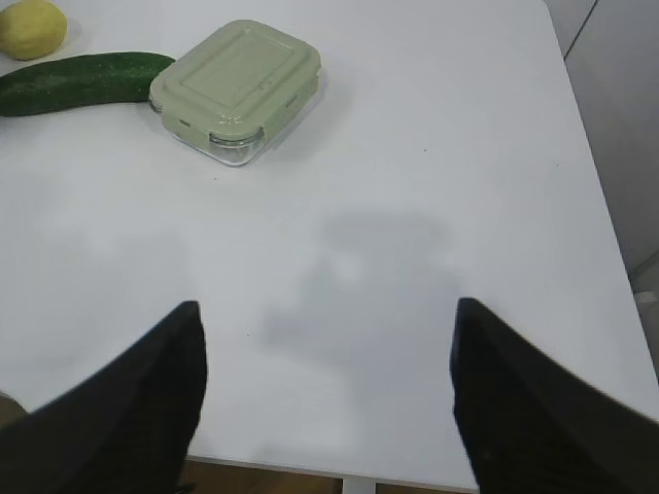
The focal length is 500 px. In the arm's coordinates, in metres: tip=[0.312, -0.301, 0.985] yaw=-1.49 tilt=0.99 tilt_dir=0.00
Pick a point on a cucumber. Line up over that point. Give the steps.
Cucumber: pixel (106, 77)
Spot straight below the gripper: (277, 466)
Gap right in the image ≈ -0.159 m
Gap up in the image ≈ 0.307 m
Image right, in the arm's axes = (cos(yaw), sin(yaw)) = (cos(-1.49), sin(-1.49)) = (0.081, -0.997)
Image up, in the arm's axes = (-sin(yaw), cos(yaw)) = (0.997, 0.081)
Move = gap right × image right + gap up × image up = -0.159 × (0.081, -0.997) + 0.307 × (0.997, 0.081) = (0.293, 0.183) m
Goal = tip + move = (0.312, -0.301) + (0.293, 0.183) = (0.605, -0.118) m
Distance to move = √(0.293² + 0.183²) = 0.345 m
Lined up before moving (within 0.02 m)? 0.345 ≥ 0.02, so no
